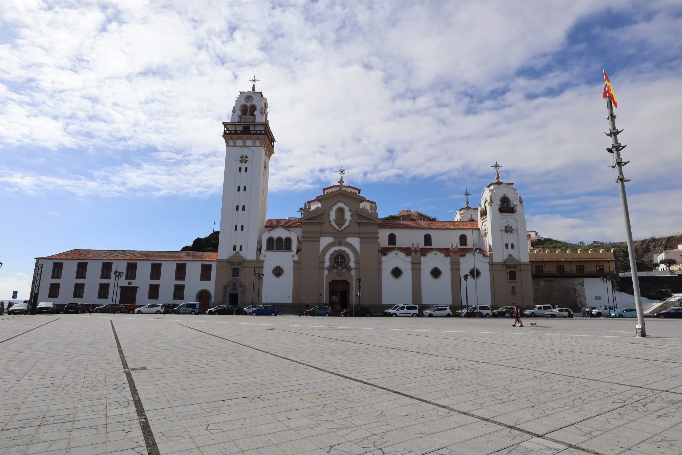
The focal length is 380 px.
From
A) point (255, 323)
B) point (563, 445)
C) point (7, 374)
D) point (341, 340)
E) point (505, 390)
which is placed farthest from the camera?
point (255, 323)

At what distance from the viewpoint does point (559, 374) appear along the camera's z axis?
7.73 meters

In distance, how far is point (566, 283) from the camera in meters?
53.7

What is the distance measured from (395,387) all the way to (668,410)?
12.6ft

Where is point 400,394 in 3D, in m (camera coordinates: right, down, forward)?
(0.96, 2.71, 6.15)

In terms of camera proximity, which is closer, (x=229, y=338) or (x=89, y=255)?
(x=229, y=338)

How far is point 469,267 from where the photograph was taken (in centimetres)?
4631

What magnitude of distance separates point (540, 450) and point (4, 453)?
17.8 feet

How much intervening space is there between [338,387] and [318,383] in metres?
0.48

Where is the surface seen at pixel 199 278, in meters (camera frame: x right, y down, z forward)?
(-17.67, 6.34, 47.38)

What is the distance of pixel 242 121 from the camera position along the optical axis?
4903 centimetres

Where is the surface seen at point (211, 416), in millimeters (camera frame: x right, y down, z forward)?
(-1701, 2492, 4984)

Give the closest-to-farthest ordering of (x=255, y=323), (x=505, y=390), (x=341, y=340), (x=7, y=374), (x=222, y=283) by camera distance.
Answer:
1. (x=505, y=390)
2. (x=7, y=374)
3. (x=341, y=340)
4. (x=255, y=323)
5. (x=222, y=283)

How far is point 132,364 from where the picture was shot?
29.0ft

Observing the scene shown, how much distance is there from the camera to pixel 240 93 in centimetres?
5016

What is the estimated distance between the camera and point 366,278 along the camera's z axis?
45.4 m

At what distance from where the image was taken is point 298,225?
4959cm

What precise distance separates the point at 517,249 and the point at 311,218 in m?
25.8

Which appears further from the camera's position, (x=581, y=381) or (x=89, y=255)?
(x=89, y=255)

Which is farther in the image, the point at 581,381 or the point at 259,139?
the point at 259,139

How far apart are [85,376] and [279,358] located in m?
4.17

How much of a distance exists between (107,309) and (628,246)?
157ft

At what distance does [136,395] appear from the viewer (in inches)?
240
